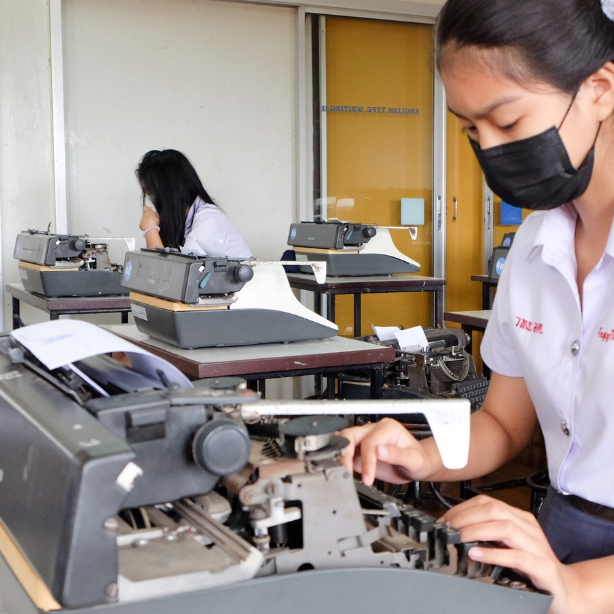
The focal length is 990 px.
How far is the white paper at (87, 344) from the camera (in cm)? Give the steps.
Endpoints: (10, 333), (189, 380)
Physical size ≈ 16.7 cm
Size in the image = √((189 - 10)² + (380 - 333)²) = 185 px
Depth = focal length × physical size / size in the image = 990 × 16.7 / 185 = 89.4 cm
